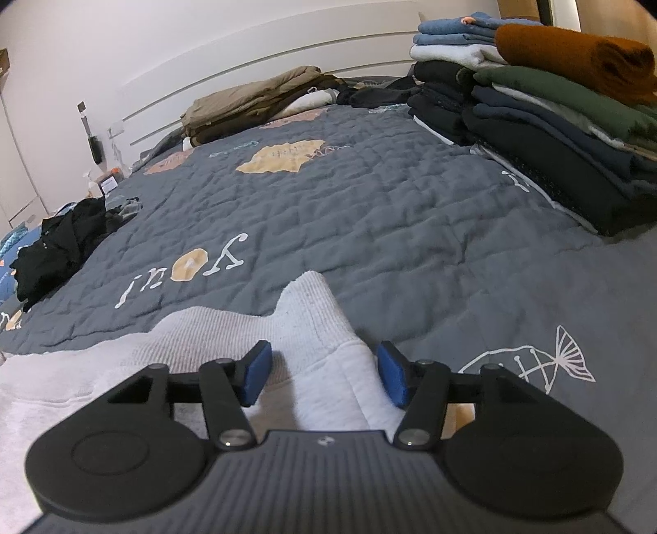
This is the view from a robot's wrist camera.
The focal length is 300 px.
Input: Based on this photo, what's the distance between the surface at [159, 211] and the surface at [452, 30]? Answer in inches. Digits only.
Output: 27.2
Input: What's the distance to the surface at [159, 211] from the camera position? Answer in inches. Digits only.
Output: 23.0
Input: Verify: the surface at [368, 141] has smaller depth from the camera than the surface at [452, 30].
Output: no
Input: Say whether the surface at [160, 401] is located less than 2 inches from the camera that shot this.
Output: no
Input: Which is further off, the surface at [166, 201] or the surface at [449, 268]?
Output: surface at [166, 201]
Input: How far does the surface at [398, 319] lie from the point of view of this shot? Answer in inches. Digits only.
Output: 8.8
Input: How far from the surface at [449, 268] is the surface at [166, 201]? Answer in inches. Digits only.
Output: 25.2
